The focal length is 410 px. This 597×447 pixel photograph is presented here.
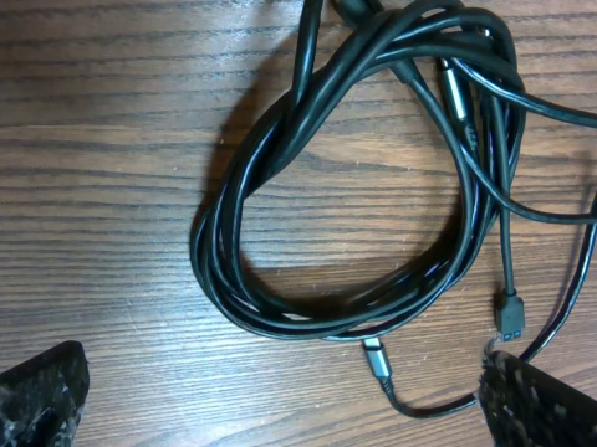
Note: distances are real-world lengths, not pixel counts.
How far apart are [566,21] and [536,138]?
0.155 ft

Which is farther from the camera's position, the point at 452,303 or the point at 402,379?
the point at 402,379

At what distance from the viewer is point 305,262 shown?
18.3 centimetres

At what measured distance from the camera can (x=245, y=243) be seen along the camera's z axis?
0.17 meters

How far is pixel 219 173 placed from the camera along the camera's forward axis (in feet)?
0.50

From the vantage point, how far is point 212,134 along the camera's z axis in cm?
14.4

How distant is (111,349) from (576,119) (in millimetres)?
215

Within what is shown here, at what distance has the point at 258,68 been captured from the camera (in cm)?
13.7

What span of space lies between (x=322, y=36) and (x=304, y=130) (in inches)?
1.57

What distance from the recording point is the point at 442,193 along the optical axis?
184 millimetres

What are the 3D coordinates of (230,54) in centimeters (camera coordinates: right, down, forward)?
(-2.2, -5.6, 13.3)

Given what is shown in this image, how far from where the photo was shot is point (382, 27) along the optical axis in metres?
0.12

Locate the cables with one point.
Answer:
(351, 186)

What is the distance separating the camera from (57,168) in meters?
0.14

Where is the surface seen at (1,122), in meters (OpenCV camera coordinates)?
(-0.094, -0.032, 0.124)

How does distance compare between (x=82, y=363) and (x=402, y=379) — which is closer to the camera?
(x=82, y=363)

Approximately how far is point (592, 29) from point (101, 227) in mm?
209
